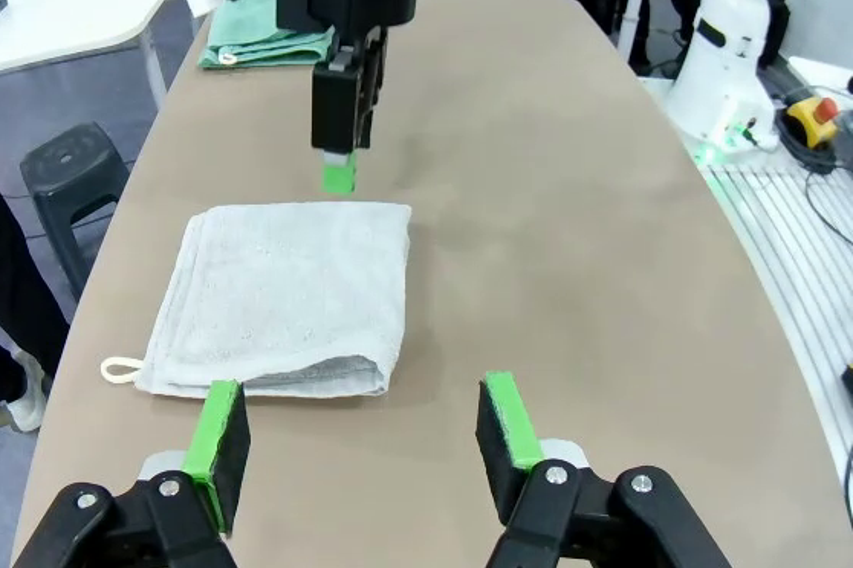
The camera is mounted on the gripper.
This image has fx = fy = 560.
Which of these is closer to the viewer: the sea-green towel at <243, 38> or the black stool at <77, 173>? the sea-green towel
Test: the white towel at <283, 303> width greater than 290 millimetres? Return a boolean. false
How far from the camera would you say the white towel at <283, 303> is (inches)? 16.6 inches
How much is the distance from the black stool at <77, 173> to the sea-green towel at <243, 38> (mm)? 850 millimetres
